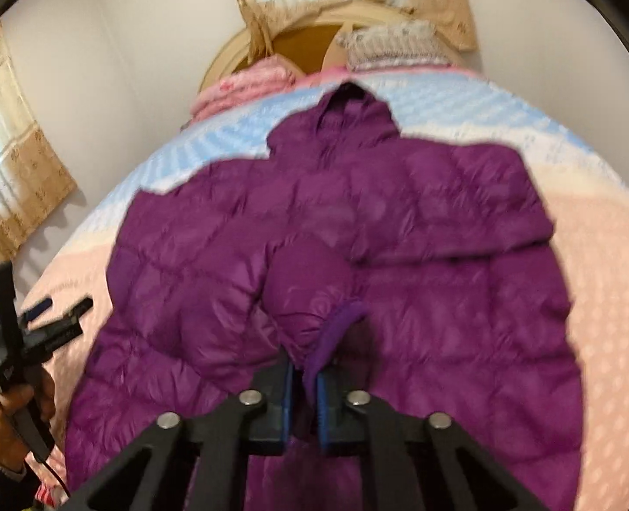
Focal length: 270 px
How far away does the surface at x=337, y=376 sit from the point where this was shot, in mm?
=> roughly 93 mm
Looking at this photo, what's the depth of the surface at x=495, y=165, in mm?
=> roughly 222 mm
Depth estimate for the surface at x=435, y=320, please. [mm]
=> roughly 156 mm
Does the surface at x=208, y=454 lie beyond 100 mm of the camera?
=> nope
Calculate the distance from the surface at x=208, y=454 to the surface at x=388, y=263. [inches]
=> roughly 7.1 in
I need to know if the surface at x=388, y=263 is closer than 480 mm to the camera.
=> yep
